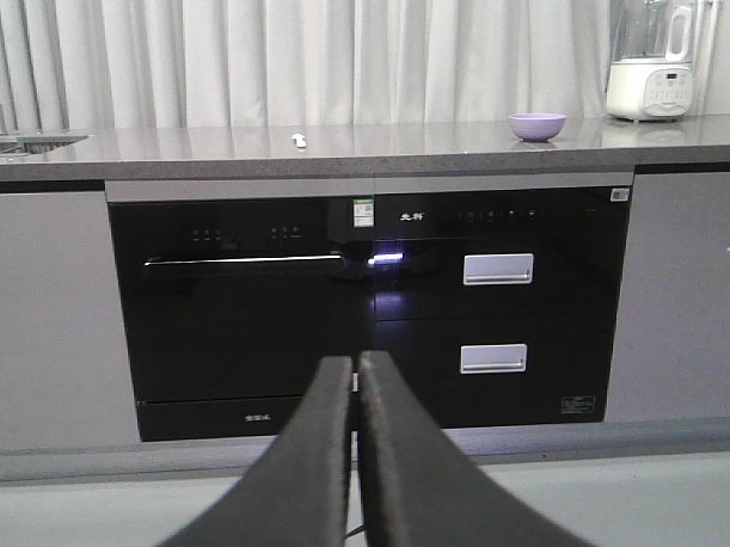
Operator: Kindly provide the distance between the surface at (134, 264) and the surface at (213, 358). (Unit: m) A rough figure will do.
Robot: approx. 0.29 meters
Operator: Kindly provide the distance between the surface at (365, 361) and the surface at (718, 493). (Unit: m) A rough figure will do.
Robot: approx. 1.68 meters
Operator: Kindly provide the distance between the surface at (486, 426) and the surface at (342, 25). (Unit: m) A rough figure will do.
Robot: approx. 1.23 meters
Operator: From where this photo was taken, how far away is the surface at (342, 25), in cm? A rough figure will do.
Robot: approx. 176 centimeters
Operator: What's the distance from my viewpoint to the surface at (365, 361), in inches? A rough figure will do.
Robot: approx. 4 inches
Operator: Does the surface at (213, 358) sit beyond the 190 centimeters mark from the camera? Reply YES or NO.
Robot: NO
